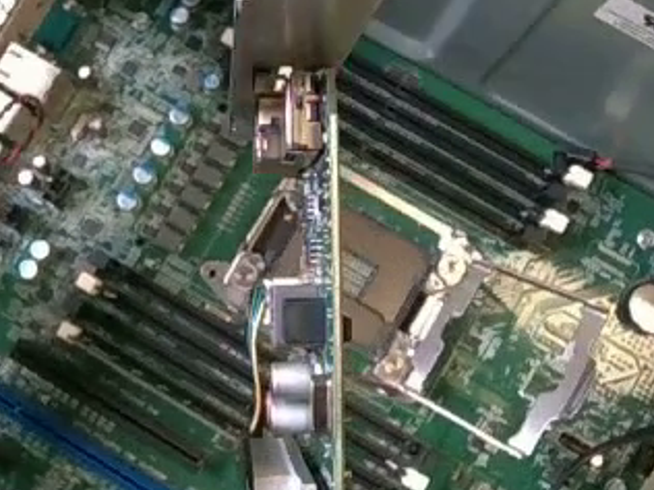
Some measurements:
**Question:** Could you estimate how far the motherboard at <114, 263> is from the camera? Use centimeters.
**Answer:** 32.4 cm

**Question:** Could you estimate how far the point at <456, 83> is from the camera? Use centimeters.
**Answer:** 34.9 cm

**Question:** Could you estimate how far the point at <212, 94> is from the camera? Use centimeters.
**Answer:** 34.3 cm

